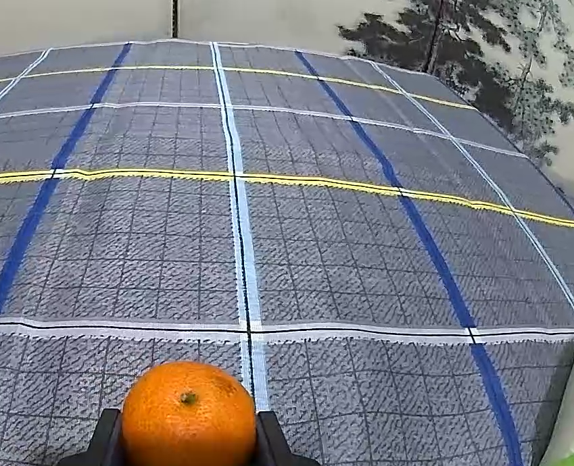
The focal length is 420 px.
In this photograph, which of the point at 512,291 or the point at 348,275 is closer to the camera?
the point at 348,275

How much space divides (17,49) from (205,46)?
52.6cm

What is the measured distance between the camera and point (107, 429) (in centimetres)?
8.7

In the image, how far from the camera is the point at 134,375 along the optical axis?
0.126m

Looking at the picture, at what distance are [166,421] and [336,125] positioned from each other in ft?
0.903

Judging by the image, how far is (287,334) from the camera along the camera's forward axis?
15.3 centimetres

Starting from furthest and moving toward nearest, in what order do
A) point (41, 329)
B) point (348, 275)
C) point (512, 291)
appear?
point (512, 291), point (348, 275), point (41, 329)

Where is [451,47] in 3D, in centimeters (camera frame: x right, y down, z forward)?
(33.6, -37.0, 71.7)

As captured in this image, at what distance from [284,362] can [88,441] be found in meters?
0.073

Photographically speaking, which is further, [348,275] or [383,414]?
[348,275]

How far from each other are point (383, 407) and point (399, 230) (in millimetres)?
110

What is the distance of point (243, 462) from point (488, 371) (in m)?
0.119

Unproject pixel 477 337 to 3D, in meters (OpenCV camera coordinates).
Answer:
(0.090, 0.042, 0.174)

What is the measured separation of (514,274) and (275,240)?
144mm

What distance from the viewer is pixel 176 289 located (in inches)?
6.27

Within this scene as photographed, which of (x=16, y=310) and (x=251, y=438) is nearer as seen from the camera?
(x=251, y=438)

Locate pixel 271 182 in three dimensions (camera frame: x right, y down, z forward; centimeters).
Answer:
(-0.8, -2.8, 23.4)

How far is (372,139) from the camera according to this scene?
0.313 metres

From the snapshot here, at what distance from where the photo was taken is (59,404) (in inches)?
4.34

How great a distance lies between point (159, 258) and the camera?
17.1cm

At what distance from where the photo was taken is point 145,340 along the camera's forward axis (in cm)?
13.8

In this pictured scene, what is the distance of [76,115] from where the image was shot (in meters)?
0.277

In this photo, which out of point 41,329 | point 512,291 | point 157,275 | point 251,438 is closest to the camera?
point 251,438
